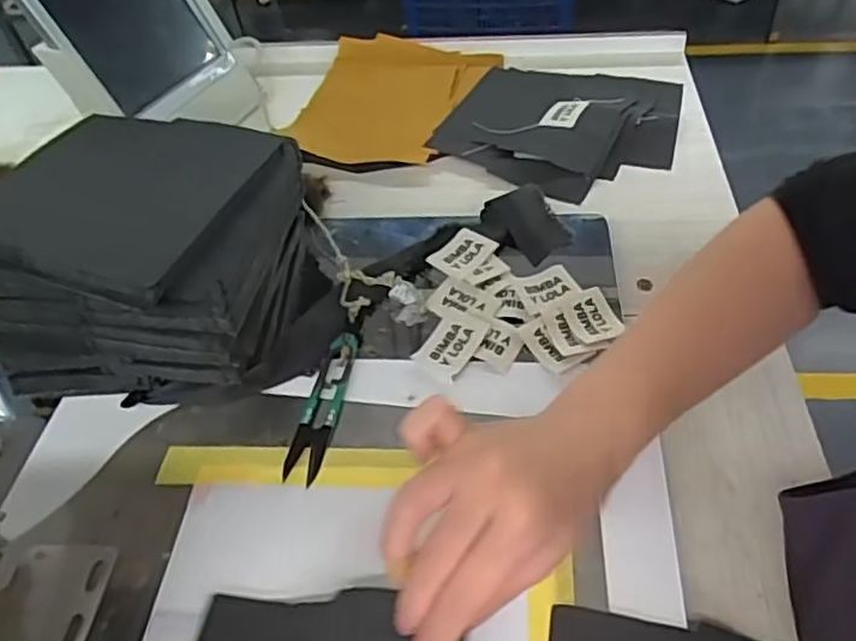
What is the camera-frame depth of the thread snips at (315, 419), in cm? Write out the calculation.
Edges: (358, 338), (304, 484)
True span parallel to the image plane: about 10.0 cm
Apparent span = sqrt((358 - 304)^2 + (484 - 338)^2) = 156 px
Focal length: about 700 px
Distance = focal length * true span / apparent span = 700 * 10.0 / 156 = 44.9 cm
